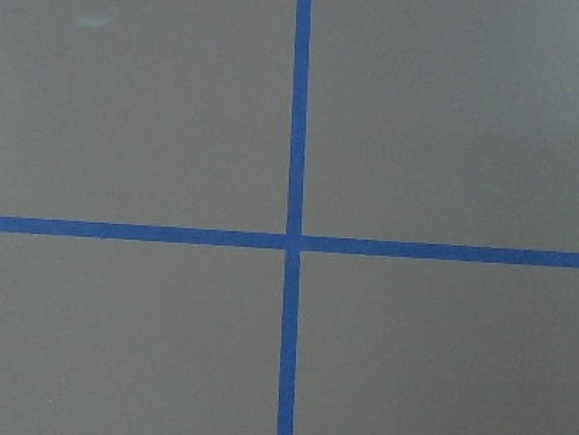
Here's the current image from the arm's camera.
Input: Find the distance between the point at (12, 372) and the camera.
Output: 39.4 centimeters.
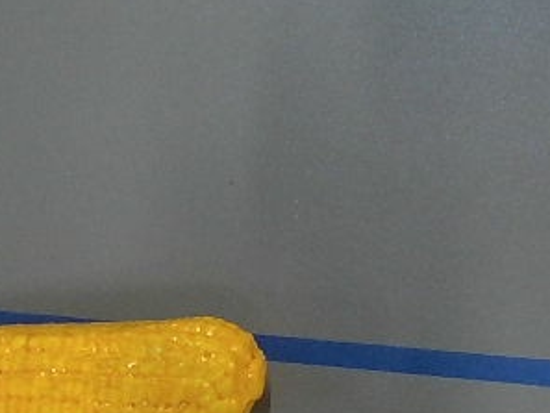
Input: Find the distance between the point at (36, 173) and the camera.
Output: 36.1 centimeters.
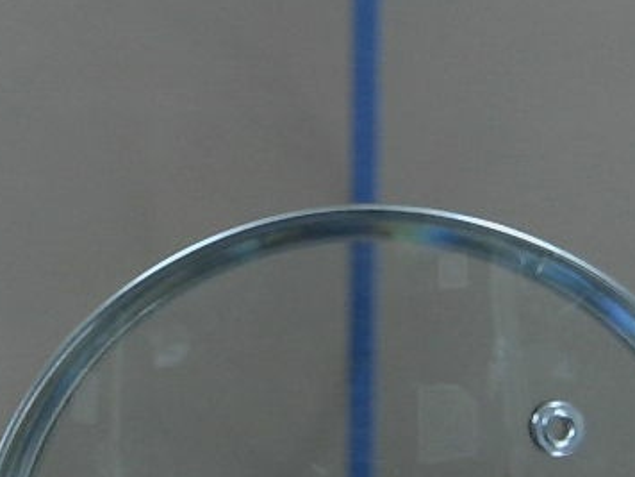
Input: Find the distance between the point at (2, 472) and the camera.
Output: 19.9 centimeters.
